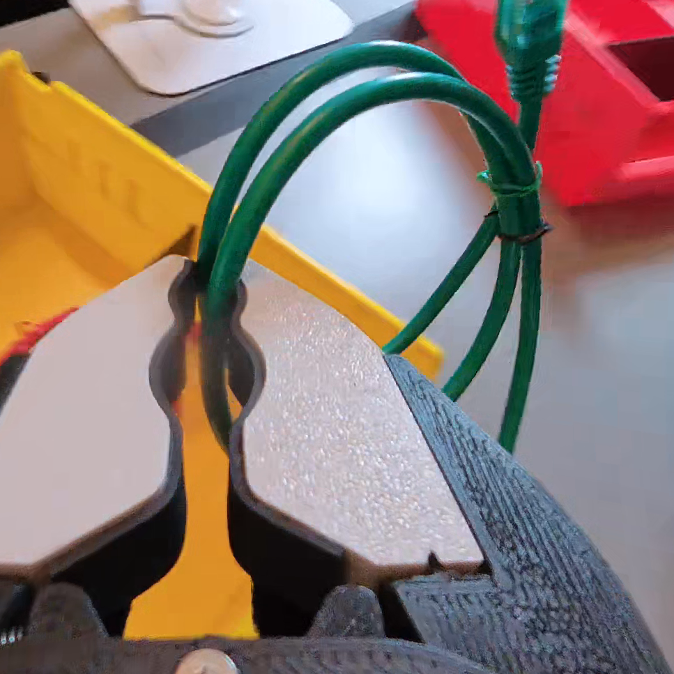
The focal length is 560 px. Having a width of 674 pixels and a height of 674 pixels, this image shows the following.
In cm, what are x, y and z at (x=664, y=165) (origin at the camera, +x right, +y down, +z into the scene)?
(22.5, -12.6, 46.4)

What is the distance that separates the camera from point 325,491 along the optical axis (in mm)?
75

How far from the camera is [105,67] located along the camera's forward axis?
0.423 metres

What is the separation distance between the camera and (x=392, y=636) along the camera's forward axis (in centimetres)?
6.6

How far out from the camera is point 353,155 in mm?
456

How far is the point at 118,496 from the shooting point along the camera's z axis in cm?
6.8

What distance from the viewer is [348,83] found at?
48.1 centimetres

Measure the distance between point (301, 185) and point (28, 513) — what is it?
387mm

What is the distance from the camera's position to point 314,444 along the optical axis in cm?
8.1

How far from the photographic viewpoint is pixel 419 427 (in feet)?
0.286

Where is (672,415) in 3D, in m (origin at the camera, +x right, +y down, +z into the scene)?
(0.204, 0.048, 0.424)

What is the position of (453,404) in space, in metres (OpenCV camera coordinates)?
(0.016, 0.010, 0.092)

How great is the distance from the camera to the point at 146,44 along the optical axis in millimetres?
444
